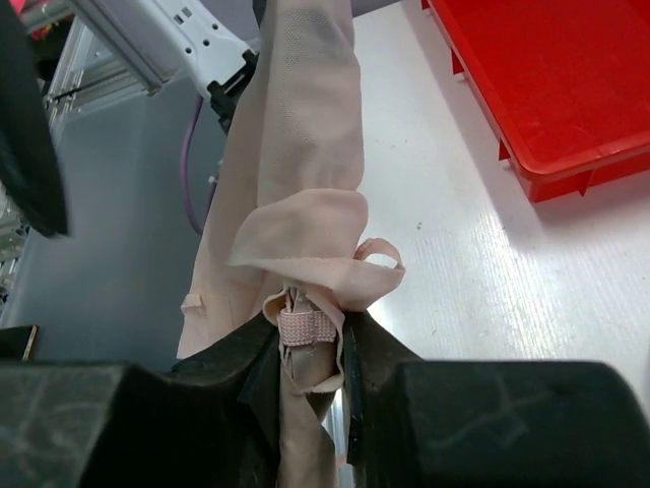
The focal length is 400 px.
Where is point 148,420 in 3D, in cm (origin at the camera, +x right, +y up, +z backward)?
(-2.0, -1.9, -4.2)

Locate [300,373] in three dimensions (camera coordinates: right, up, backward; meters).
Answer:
(-0.009, -0.037, -0.113)

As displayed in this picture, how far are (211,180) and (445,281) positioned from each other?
0.32 m

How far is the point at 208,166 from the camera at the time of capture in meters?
0.58

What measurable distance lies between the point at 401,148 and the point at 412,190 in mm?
63

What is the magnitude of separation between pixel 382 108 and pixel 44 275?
555 mm

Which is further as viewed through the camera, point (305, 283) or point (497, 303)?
point (497, 303)

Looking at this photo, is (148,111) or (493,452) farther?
(148,111)

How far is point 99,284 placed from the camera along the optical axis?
550 mm

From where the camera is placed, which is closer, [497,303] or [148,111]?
[497,303]

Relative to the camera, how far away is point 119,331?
1.645 feet

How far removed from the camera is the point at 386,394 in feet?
0.14

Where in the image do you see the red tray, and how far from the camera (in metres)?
(548, 81), 0.455 metres

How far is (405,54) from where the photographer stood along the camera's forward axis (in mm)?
554

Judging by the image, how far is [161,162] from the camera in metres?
0.62

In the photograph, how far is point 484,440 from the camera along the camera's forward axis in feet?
0.10

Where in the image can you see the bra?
(304,153)

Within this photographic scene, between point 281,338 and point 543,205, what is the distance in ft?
1.21

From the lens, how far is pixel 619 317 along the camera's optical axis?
1.089 feet
